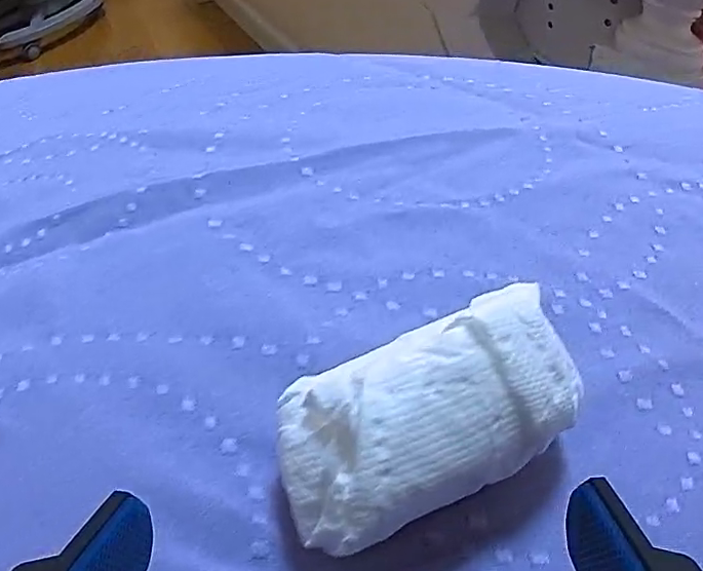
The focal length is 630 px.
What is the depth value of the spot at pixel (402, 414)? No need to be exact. 11 centimetres.
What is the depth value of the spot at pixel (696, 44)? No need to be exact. 52 centimetres.
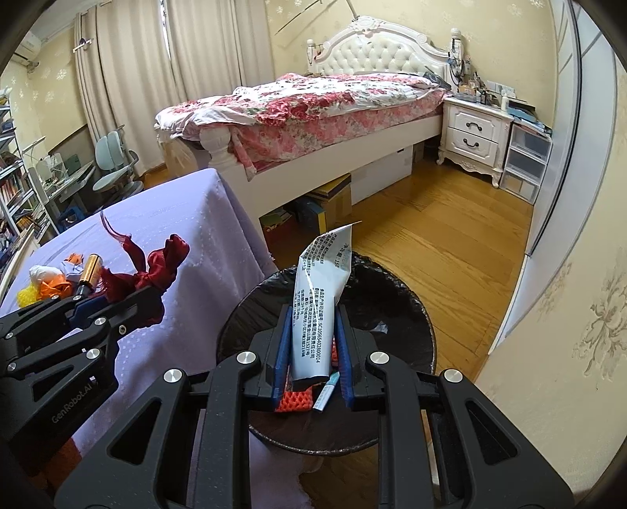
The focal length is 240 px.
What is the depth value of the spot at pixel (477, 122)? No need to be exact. 119 centimetres.
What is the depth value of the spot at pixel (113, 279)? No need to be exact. 11 centimetres.
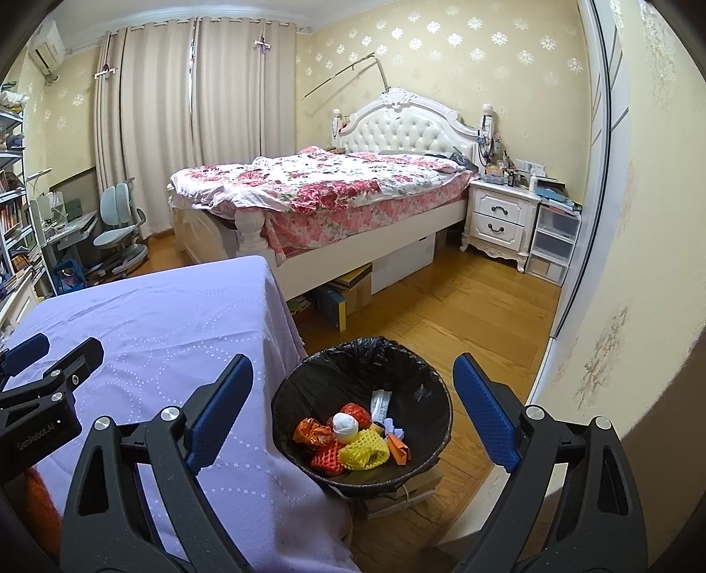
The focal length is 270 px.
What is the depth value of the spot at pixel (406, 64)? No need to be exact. 200 centimetres.
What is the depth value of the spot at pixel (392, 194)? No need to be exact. 118 centimetres.
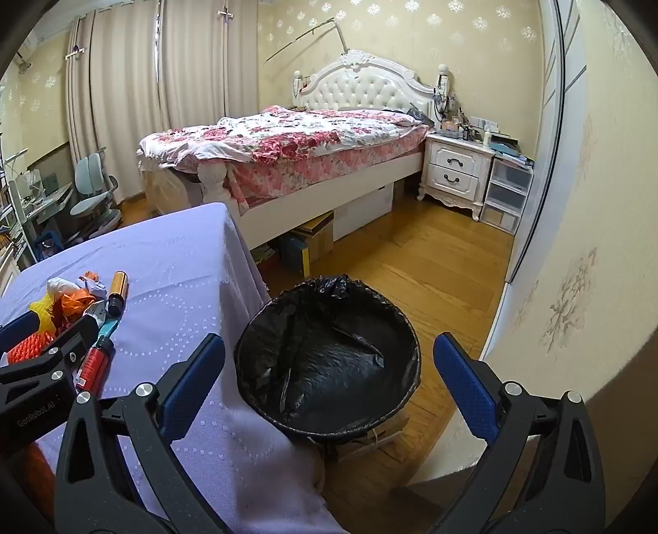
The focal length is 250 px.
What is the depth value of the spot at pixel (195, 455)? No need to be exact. 12 centimetres.
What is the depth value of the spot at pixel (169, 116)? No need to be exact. 207 centimetres.
